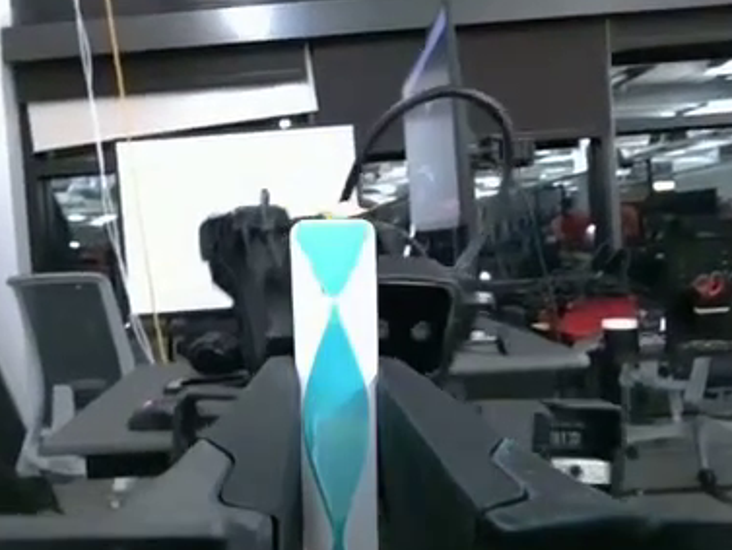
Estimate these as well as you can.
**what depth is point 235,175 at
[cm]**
That's 308.9 cm.

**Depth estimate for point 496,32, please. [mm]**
Estimated at 3406 mm.

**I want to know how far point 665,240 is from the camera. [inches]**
Maybe 79.6 in.

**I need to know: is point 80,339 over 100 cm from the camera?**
Yes.

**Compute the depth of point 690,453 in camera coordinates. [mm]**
Estimated at 3246 mm.

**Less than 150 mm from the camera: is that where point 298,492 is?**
Yes.

